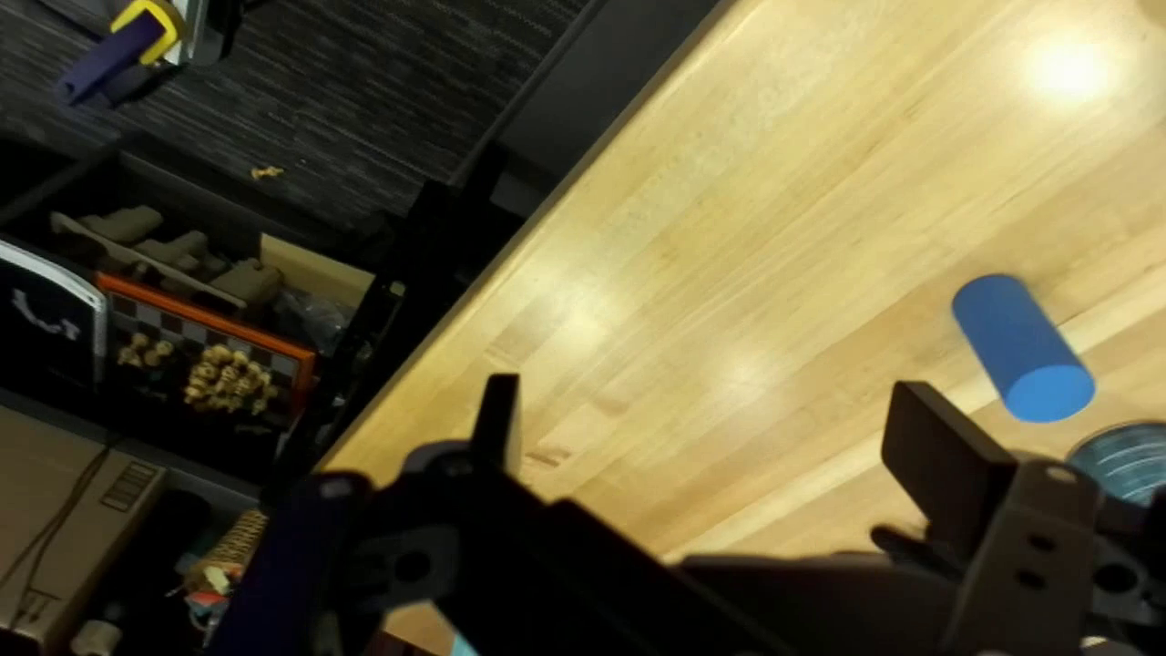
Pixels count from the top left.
**Question:** What is the longest dimension of the blue cylinder at (1038, 374)? [centimeters] Roughly is fine.
**Answer:** Roughly 8 cm.

**Question:** how far away is the blue cylinder at (1038, 374) from the camera in this shot
[centimeters] Roughly is fine.
**Answer:** Depth: 31 cm.

